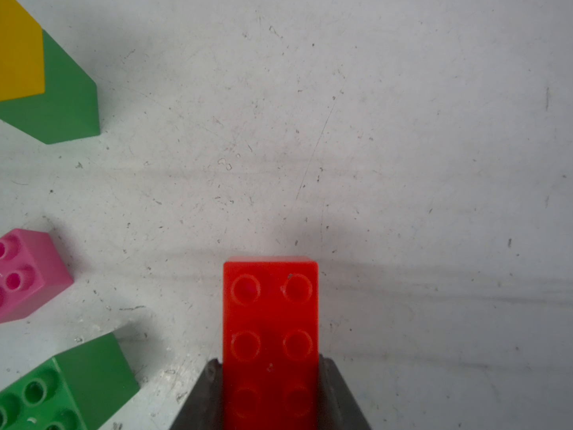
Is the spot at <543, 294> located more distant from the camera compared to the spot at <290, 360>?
Yes.

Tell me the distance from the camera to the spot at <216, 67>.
0.162 metres.

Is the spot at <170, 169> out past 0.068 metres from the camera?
Yes.

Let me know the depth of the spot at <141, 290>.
0.137 metres.

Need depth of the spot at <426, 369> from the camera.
0.138 metres.

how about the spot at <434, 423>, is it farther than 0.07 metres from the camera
Yes.

